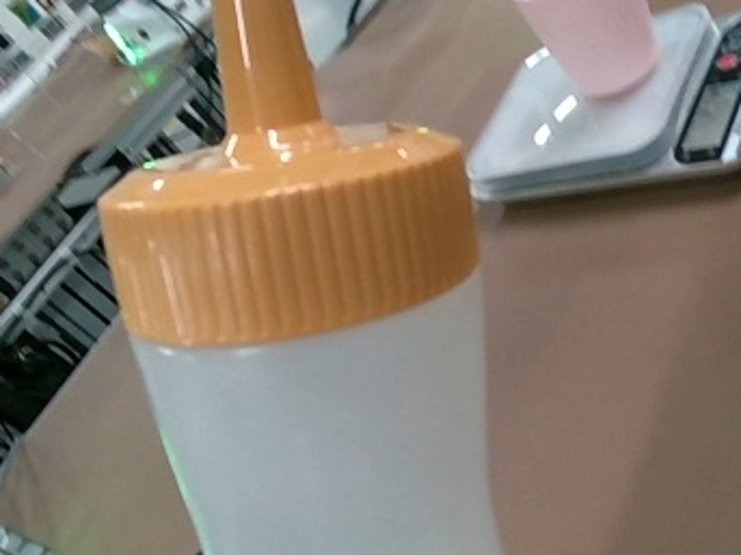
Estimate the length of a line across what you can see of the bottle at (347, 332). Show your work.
True size: about 4.6 cm
Edges: (140, 367), (481, 310)
Apparent size = sqrt((481 - 140)^2 + (367 - 310)^2) = 346 px
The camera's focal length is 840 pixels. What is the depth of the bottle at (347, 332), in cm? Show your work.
Distance from the camera = focal length * true size / apparent size = 840 * 4.6 / 346 = 11.2 cm
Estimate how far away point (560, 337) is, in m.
0.457
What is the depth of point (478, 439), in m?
0.122
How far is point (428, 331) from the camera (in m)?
0.106
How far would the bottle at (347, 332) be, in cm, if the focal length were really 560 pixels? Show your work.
Distance from the camera = focal length * true size / apparent size = 560 * 4.6 / 346 = 7.4 cm
